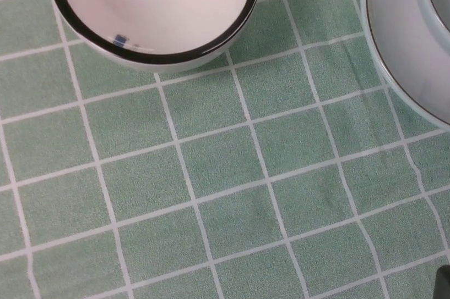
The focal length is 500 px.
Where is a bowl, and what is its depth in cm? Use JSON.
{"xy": [161, 21], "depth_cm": 29.6}
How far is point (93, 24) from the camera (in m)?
0.269
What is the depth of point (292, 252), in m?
0.309
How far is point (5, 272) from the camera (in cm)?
28.2
